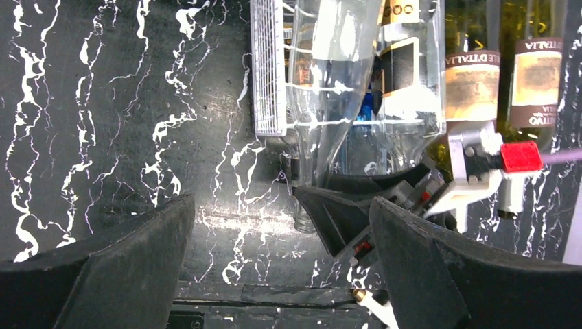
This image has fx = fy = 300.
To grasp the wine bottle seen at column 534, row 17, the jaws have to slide right.
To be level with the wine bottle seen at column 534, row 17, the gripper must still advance 26.5 cm.
